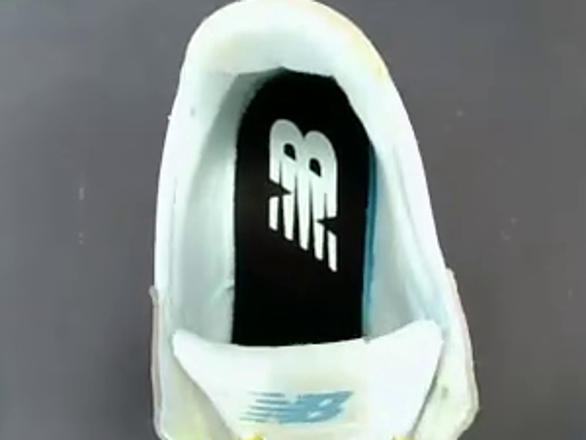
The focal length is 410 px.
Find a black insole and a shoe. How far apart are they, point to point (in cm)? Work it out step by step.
Black insole: at (303, 147), depth ~ 15.6 cm
Shoe: at (290, 284), depth ~ 17.1 cm
Offset across the image ~ 5.4 cm
Depth offset = 17.1 - 15.6 = 1.5 cm
Straight-line distance = sqrt(offset across the image**2 + depth offset**2) = sqrt(5.4**2 + 1.5**2) = 5.6 cm
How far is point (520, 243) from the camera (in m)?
0.207
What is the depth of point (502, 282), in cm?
21.0
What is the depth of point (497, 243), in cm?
20.7
